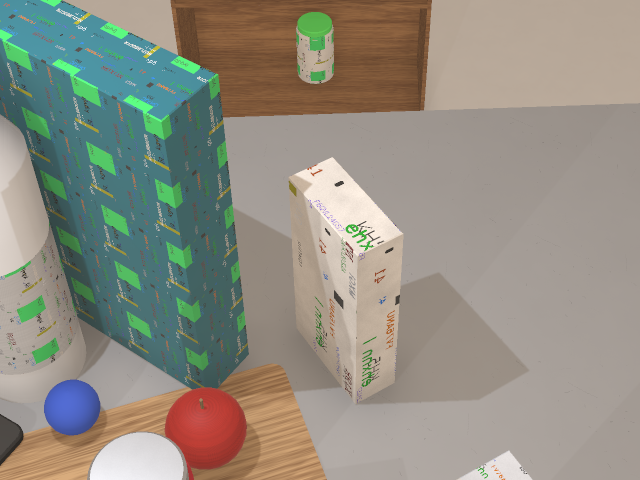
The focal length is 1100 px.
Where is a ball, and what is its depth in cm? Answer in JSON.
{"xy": [72, 407], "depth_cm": 83.6}
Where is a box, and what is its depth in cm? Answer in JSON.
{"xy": [130, 184], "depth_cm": 73.5}
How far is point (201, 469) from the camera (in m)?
0.824
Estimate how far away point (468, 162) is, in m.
1.061
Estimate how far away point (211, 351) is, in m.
0.853
